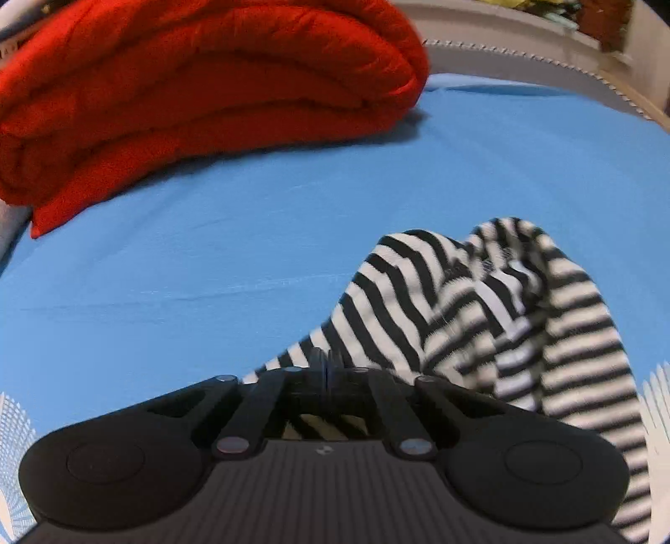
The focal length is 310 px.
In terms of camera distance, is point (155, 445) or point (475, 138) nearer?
point (155, 445)

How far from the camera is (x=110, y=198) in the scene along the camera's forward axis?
1.000 feet

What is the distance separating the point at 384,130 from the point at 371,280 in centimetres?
20.5

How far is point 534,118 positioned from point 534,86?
0.154 m

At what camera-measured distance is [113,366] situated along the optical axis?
181 mm

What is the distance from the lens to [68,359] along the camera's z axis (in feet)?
0.610

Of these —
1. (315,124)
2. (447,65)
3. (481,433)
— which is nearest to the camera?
(481,433)

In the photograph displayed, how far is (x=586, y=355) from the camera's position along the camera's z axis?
0.117m

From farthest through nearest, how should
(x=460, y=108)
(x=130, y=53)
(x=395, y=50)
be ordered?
(x=460, y=108) > (x=395, y=50) > (x=130, y=53)

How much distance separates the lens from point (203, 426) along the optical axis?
68 mm

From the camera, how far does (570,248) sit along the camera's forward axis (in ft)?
0.654

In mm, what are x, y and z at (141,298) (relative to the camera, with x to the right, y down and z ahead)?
(-148, 14, 215)

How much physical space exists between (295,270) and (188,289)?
0.082 meters

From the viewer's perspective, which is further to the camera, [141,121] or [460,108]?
[460,108]

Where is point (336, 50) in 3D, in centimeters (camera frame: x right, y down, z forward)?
(0.7, -18.8, 20.4)

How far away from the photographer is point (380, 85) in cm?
24.2

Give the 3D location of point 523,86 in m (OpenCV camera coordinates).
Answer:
(0.338, -0.336, 0.382)

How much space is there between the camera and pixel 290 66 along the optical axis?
218 mm

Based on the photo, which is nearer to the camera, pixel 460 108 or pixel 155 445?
pixel 155 445

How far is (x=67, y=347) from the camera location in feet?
0.635

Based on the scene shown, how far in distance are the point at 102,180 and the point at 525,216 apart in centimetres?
44.0

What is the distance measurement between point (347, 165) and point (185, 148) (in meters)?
0.172

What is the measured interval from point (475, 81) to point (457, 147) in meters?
0.225
